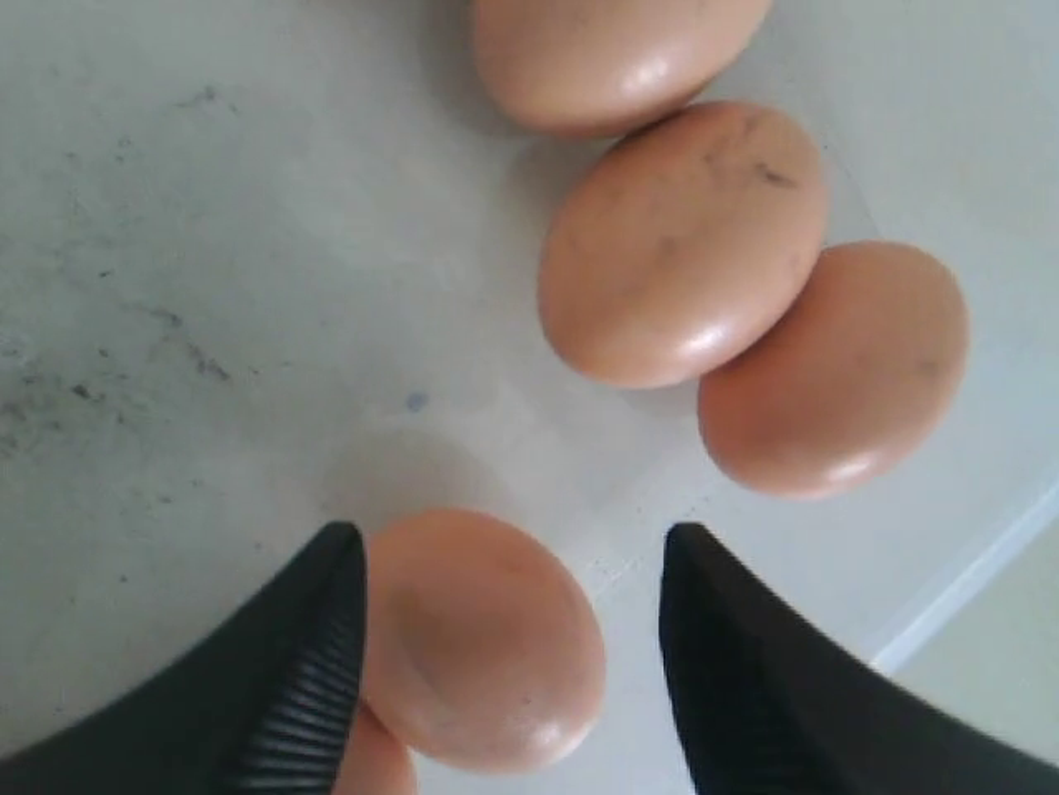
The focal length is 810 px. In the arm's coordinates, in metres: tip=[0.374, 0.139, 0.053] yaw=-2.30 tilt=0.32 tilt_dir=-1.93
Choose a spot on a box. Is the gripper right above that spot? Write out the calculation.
Box: pixel (197, 298)
Spot straight below the gripper: (471, 498)
Error right in the image: about -0.046 m
Error up in the image: about 0.033 m
Image right, in the arm's axes = (cos(yaw), sin(yaw)) = (cos(-2.30), sin(-2.30)) = (-0.666, -0.746)
Image up, in the arm's axes = (-sin(yaw), cos(yaw)) = (0.746, -0.666)
Move = error right * image right + error up * image up = -0.046 * (-0.666, -0.746) + 0.033 * (0.746, -0.666) = (0.055, 0.012) m
Goal = tip + move = (0.374, 0.139) + (0.055, 0.012) = (0.429, 0.151) m
Distance to move = sqrt(0.055^2 + 0.012^2) = 0.056 m
Lined up (within 0.02 m)? 0.056 >= 0.02, so no
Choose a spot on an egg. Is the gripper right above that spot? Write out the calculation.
Egg: pixel (479, 636)
Spot straight below the gripper: (471, 498)
Error right in the image: about -0.004 m
Error up in the image: about -0.015 m
Image right, in the arm's axes = (cos(yaw), sin(yaw)) = (cos(-2.30), sin(-2.30)) = (-0.666, -0.746)
Image up, in the arm's axes = (-sin(yaw), cos(yaw)) = (0.746, -0.666)
Move = error right * image right + error up * image up = -0.004 * (-0.666, -0.746) + (-0.015) * (0.746, -0.666) = (-0.009, 0.013) m
Goal = tip + move = (0.374, 0.139) + (-0.009, 0.013) = (0.365, 0.152) m
Distance to move = sqrt((-0.009)^2 + 0.013^2) = 0.016 m
Lined up (within 0.02 m)? 0.016 < 0.02, so yes
